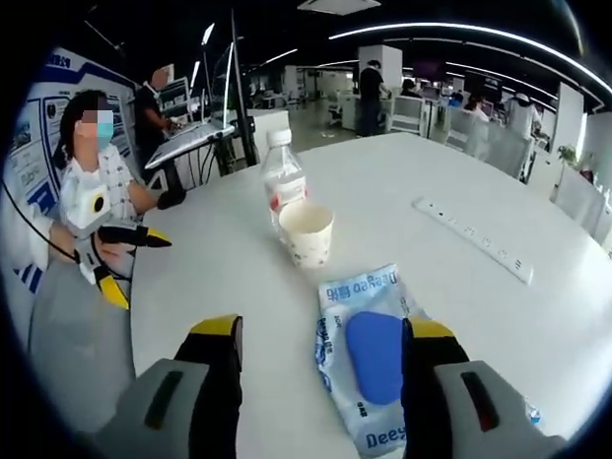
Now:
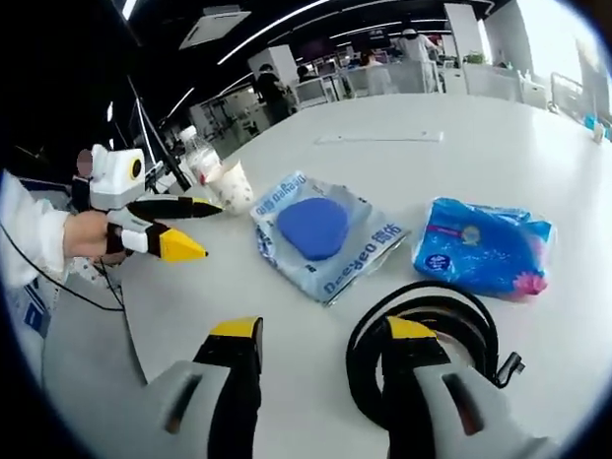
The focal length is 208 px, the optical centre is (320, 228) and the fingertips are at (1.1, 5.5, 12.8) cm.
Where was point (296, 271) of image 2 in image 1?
[347, 407]
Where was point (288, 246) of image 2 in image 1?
[348, 368]
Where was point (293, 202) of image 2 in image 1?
[372, 306]
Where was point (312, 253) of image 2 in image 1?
[371, 396]
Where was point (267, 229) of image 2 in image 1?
[332, 330]
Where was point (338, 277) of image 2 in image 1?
[382, 433]
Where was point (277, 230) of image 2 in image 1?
[343, 337]
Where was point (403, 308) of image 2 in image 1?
out of view
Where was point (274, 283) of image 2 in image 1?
[321, 408]
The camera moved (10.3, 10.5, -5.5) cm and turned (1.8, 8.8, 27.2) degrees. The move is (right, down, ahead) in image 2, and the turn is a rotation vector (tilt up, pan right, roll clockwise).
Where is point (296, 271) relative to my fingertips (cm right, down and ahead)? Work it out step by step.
In image 1: (347, 407)
Lens distortion: too large to triangulate
Depth by eye ≈ 20.0 cm
Right of the camera = (x - centre x) · depth / focal length = (296 - 320) · 20.0 / 208 = -2.3 cm
Down from the camera = (y - centre y) · depth / focal length = (271 - 228) · 20.0 / 208 = 4.1 cm
Offset = (right, down, depth) - fingertips = (-2.3, 4.1, 20.0) - (1.1, 5.5, 12.8) = (-3.4, -1.4, 7.2) cm
Between the fingers? no
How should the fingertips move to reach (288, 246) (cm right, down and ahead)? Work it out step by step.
In image 1: (348, 368)
Lens distortion: too large to triangulate
Depth by eye ≈ 23.5 cm
Right of the camera = (x - centre x) · depth / focal length = (288 - 320) · 23.5 / 208 = -3.6 cm
Down from the camera = (y - centre y) · depth / focal length = (246 - 228) · 23.5 / 208 = 2.0 cm
Offset = (right, down, depth) - fingertips = (-3.6, 2.0, 23.5) - (1.1, 5.5, 12.8) = (-4.7, -3.5, 10.7) cm
Between the fingers? no
